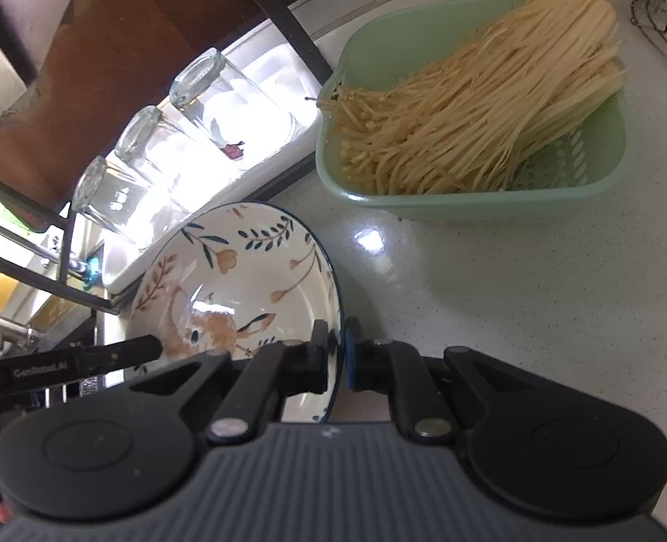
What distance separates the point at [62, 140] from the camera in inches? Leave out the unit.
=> 8.4
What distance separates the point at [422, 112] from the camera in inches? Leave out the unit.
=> 5.3
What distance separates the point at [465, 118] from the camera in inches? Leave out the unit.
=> 4.9
